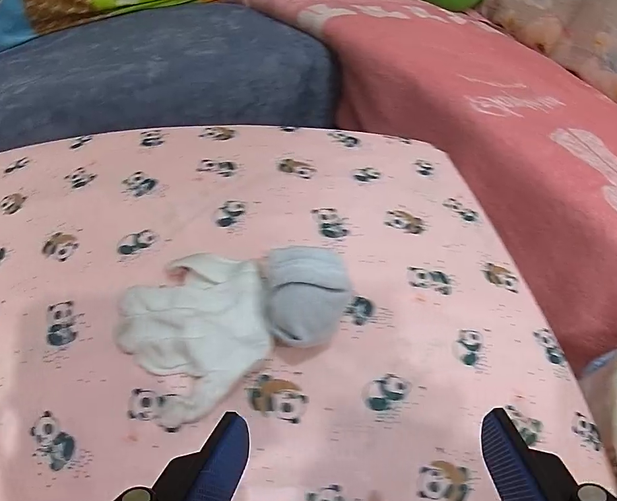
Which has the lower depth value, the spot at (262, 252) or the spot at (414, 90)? Looking at the spot at (262, 252) and the spot at (414, 90), what sits nearer the lens is the spot at (262, 252).
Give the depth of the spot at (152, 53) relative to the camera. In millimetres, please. The distance from the camera to the spot at (152, 53) is 585 millimeters.
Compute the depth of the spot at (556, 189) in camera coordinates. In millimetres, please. The camera sees the spot at (556, 189) at a depth of 424 millimeters.
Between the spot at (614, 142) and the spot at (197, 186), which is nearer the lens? Of the two, the spot at (197, 186) and the spot at (614, 142), the one nearest the camera is the spot at (197, 186).
